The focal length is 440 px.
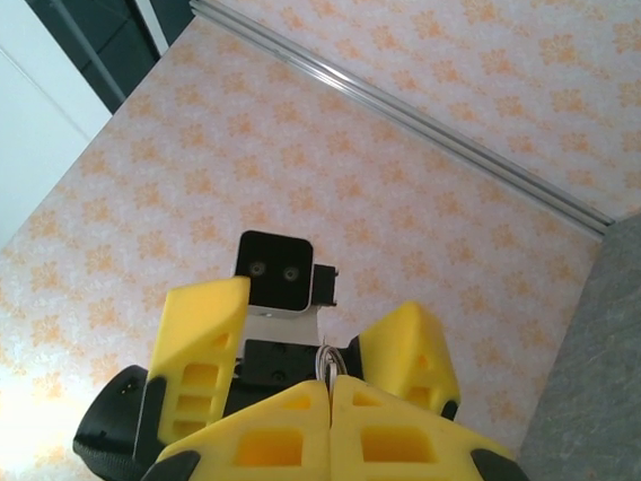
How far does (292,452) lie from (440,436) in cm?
2.4

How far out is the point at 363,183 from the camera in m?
0.86

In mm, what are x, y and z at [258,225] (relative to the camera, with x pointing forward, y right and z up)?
(826, -114, 28)

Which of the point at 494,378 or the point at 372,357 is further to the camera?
the point at 494,378

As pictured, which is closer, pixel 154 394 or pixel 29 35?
pixel 154 394

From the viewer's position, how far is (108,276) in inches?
30.75

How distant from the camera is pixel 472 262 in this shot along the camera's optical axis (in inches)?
32.62

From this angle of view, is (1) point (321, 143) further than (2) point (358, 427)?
Yes

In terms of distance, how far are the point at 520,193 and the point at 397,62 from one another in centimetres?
35.4

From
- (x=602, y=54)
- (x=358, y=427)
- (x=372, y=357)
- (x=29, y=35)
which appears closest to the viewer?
(x=358, y=427)

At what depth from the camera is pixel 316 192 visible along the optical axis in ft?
2.79

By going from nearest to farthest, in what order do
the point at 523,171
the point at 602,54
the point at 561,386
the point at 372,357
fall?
the point at 372,357 → the point at 602,54 → the point at 561,386 → the point at 523,171

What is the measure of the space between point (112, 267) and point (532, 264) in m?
0.78

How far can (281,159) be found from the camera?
2.829 feet

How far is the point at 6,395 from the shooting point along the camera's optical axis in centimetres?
71.8

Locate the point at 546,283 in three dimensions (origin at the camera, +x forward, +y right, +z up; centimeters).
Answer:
(82.6, 43.1, -8.3)

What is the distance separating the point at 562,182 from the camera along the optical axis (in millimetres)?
825

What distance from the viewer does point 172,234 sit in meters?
0.81

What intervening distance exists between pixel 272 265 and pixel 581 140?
2.237 feet

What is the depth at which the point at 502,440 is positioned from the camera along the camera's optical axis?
29.40 inches

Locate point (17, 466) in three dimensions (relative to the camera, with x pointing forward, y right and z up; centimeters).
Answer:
(69.6, -46.9, -35.0)

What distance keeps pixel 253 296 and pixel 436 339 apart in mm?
109

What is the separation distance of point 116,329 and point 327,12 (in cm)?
66.2
